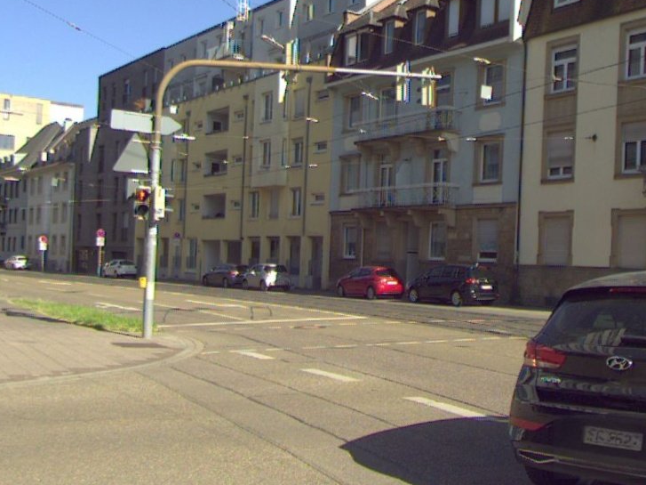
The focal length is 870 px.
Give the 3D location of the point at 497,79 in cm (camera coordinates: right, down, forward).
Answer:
(769, -687, 3845)

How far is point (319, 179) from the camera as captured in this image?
164 ft

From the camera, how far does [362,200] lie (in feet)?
152

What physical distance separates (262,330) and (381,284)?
22145 mm

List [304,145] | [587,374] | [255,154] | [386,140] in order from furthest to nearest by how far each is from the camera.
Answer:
[255,154]
[304,145]
[386,140]
[587,374]

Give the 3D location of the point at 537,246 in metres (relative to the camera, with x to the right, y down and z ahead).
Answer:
(8.94, 0.20, 36.34)

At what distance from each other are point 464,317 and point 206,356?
34.0 feet

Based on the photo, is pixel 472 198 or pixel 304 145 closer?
pixel 472 198

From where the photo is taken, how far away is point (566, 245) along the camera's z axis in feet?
115

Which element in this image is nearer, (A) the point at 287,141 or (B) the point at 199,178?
(A) the point at 287,141

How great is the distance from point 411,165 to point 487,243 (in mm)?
6405

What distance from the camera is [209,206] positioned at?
63.1 metres

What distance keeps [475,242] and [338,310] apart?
16548mm

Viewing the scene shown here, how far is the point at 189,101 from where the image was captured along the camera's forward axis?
6436 centimetres

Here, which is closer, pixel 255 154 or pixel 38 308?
pixel 38 308

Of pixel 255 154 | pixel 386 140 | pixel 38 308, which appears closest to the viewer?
pixel 38 308

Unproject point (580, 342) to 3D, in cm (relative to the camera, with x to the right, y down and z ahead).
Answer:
(150, 56, 506)

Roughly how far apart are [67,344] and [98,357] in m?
1.73

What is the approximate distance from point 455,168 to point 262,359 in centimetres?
2895

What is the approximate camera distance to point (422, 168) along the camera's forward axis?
4242 cm

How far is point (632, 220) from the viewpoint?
32.6 m

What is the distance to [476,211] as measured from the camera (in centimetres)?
3951

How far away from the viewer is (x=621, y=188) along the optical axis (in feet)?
108
